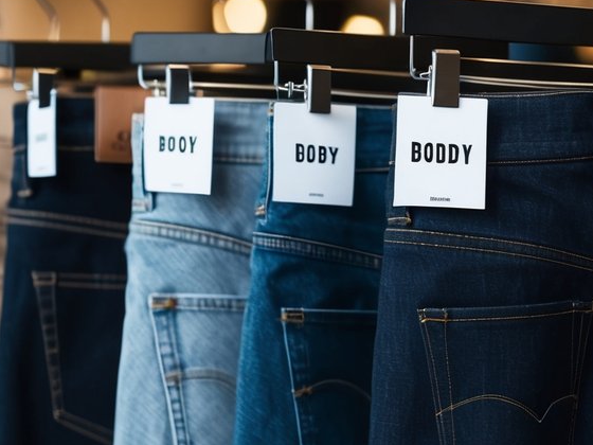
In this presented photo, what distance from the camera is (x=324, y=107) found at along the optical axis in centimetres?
126

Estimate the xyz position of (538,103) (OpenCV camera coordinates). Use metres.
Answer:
(0.21, -0.10, 1.12)

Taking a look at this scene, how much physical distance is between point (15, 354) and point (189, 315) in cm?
26

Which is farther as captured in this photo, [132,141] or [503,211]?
[132,141]

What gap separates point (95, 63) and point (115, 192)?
20 cm

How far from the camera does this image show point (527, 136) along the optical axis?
112 cm

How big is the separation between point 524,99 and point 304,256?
28 centimetres

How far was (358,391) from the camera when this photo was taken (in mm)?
1317

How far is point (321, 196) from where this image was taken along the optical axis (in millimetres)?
1261

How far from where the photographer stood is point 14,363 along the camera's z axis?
1.50 meters

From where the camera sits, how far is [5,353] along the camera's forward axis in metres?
1.51

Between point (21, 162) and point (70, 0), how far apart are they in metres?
5.10

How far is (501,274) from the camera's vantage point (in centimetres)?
111

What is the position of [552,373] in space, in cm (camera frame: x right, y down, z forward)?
(22, 13, 113)

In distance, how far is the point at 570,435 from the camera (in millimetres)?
1148

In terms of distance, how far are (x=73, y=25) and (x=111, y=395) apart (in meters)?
5.10

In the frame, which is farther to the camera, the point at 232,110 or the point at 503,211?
the point at 232,110

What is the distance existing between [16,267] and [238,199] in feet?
1.01

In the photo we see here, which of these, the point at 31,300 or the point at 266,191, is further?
the point at 31,300

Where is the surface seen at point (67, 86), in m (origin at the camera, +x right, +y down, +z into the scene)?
(-0.30, -0.18, 1.72)

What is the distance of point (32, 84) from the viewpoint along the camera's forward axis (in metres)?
1.53
